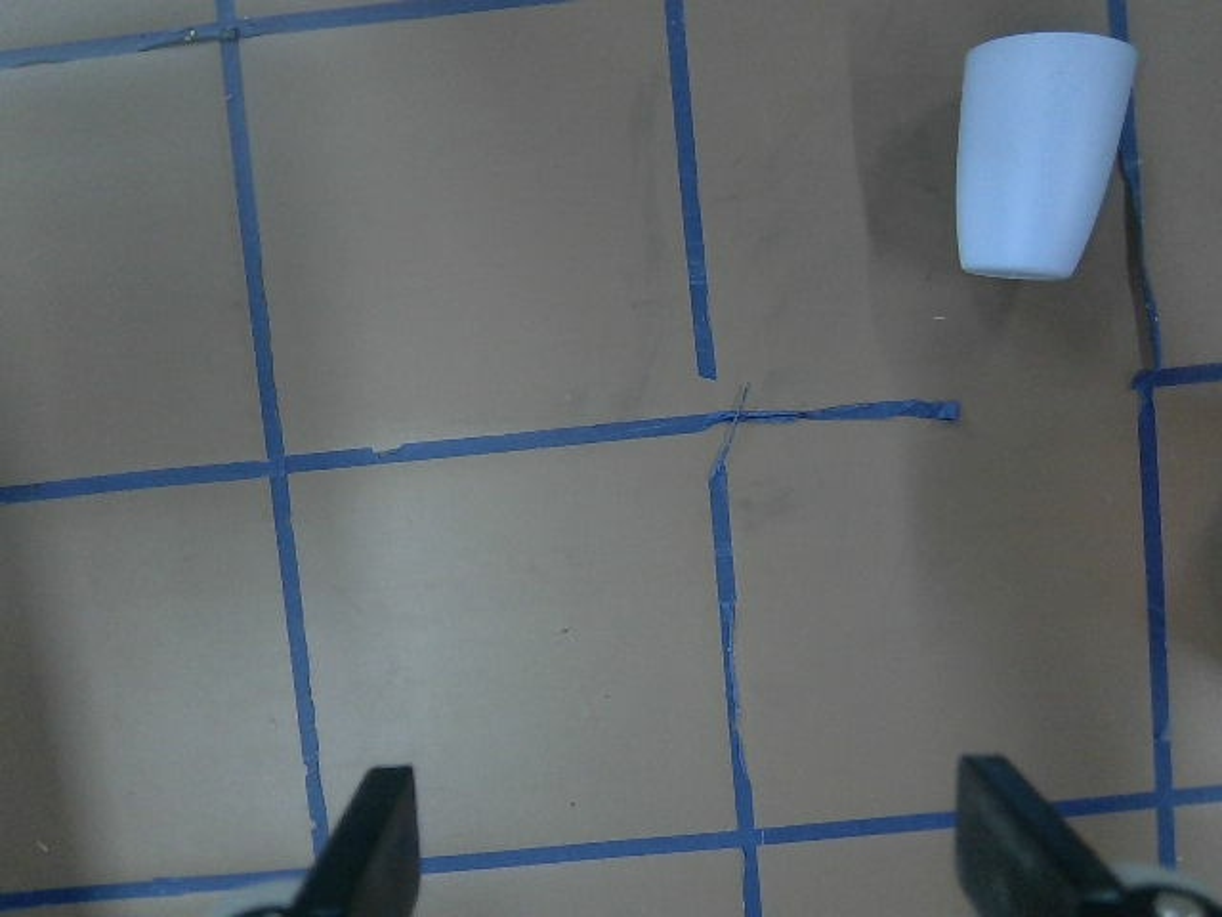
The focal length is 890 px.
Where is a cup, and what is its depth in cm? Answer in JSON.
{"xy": [1045, 94], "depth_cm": 41.7}
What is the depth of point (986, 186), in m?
0.436
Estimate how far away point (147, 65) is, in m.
0.486
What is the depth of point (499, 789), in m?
0.511
